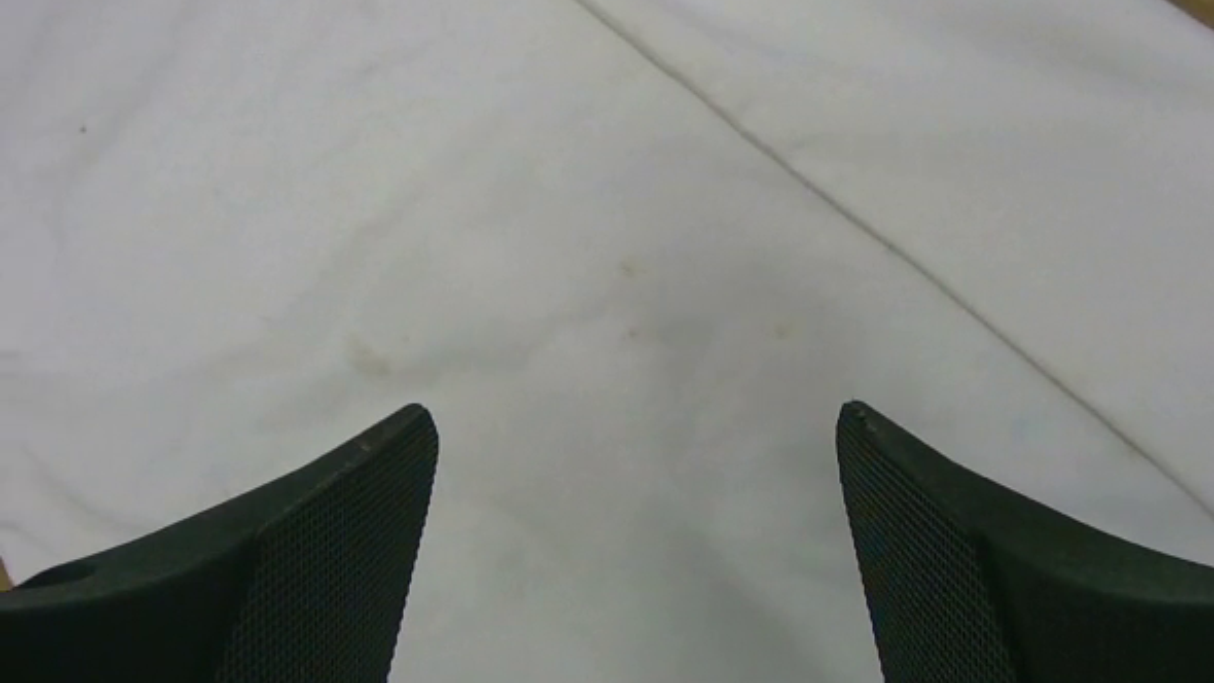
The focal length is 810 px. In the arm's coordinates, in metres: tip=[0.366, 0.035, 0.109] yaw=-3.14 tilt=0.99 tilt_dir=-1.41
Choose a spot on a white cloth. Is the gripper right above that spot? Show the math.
White cloth: pixel (336, 169)
Spot straight below the gripper: (717, 414)
Offset right in the picture ≈ -0.131 m
Offset up in the picture ≈ 0.084 m
Picture right, in the arm's axes = (cos(yaw), sin(yaw)) = (cos(-3.14), sin(-3.14)) = (-1.000, -0.002)
Picture up, in the arm's axes = (-sin(yaw), cos(yaw)) = (0.002, -1.000)
Move = offset right · picture right + offset up · picture up = -0.131 · (-1.000, -0.002) + 0.084 · (0.002, -1.000) = (0.131, -0.084) m
New position = tip + move = (0.366, 0.035) + (0.131, -0.084) = (0.497, -0.049) m
Length of the move = √(0.131² + (-0.084)²) = 0.156 m
Lined up (within 0.02 m)? 0.156 ≥ 0.02, so no
